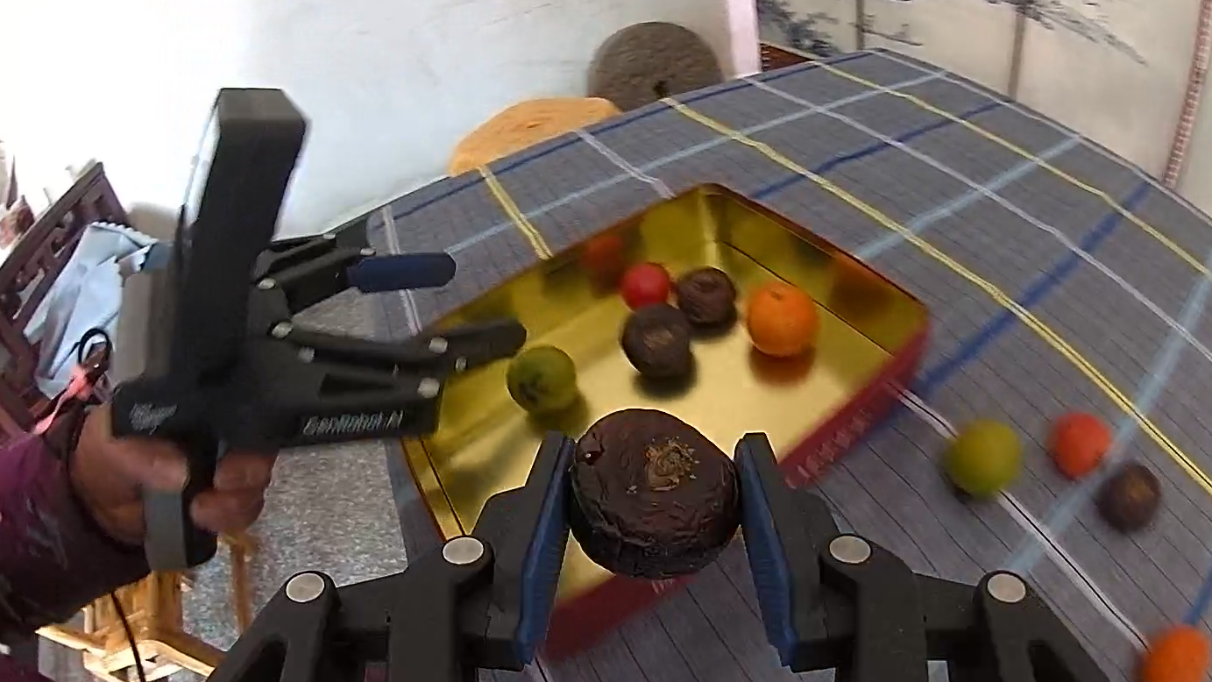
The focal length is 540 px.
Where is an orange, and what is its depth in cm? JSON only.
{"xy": [782, 317], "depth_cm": 27.4}
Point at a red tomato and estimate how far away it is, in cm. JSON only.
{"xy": [646, 281], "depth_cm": 31.4}
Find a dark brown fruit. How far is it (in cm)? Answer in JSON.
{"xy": [655, 500], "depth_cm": 10.1}
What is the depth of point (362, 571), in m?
0.793
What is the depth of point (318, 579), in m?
0.062
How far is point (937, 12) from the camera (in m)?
1.017
